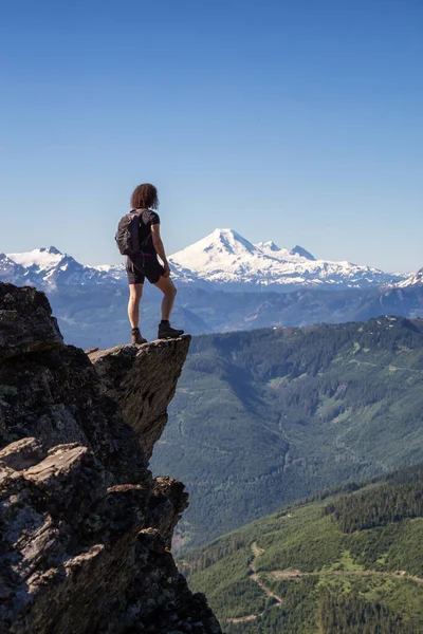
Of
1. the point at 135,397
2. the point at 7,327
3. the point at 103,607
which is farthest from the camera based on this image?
the point at 135,397

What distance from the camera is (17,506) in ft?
32.8

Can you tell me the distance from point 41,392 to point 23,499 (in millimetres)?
4086

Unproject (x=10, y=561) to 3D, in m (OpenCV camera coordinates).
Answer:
(-3.03, 3.69, 9.41)

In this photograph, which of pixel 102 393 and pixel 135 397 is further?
pixel 135 397

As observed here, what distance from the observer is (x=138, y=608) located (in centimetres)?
1242

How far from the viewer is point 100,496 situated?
1116cm

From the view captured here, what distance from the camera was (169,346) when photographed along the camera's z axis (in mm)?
20844

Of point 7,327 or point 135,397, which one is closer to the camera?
point 7,327

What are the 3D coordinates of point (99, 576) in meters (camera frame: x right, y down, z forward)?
(-1.93, 4.50, 10.82)

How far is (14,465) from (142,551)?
148 inches

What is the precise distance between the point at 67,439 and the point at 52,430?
400mm

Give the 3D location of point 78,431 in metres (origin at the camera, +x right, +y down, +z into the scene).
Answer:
(-3.05, 2.63, 14.34)

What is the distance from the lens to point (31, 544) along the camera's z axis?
9.79m

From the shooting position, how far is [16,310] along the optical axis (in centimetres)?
1430

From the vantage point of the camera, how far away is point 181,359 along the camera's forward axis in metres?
22.2

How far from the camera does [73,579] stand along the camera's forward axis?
33.0 ft

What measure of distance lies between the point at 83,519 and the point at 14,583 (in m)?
1.78

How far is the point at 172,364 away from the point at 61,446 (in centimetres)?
1001

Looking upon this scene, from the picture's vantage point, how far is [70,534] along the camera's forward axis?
1042cm

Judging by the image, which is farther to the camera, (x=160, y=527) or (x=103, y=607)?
(x=160, y=527)

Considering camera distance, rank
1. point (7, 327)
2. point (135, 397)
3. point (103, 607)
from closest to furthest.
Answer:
point (103, 607), point (7, 327), point (135, 397)

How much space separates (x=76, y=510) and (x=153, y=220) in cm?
1066
